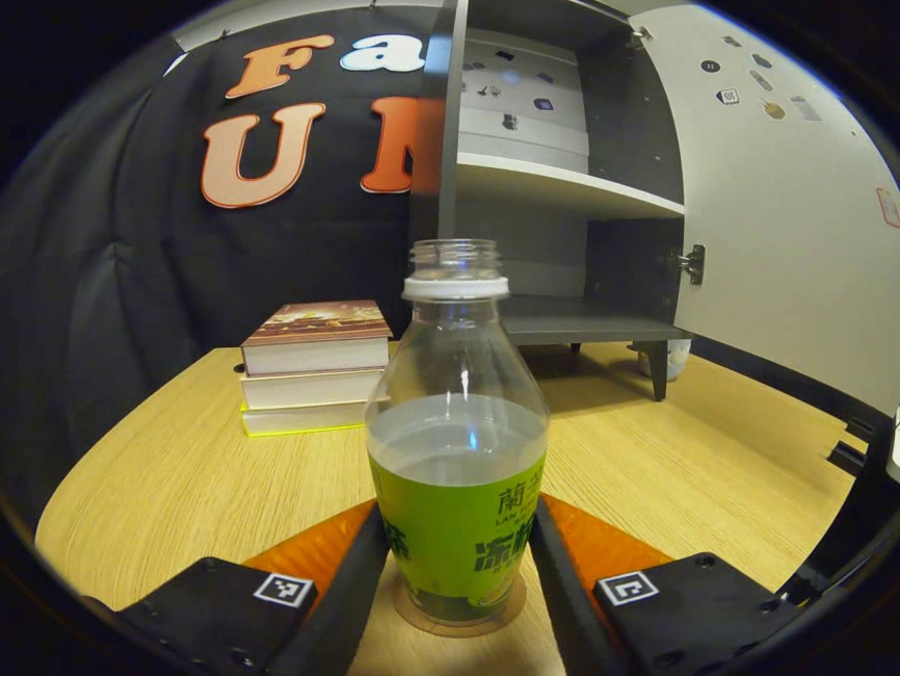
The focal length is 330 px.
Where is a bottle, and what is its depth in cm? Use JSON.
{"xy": [456, 407], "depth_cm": 9.3}
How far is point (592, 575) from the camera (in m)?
0.072
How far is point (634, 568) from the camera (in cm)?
7.0
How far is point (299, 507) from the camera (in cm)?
22.7
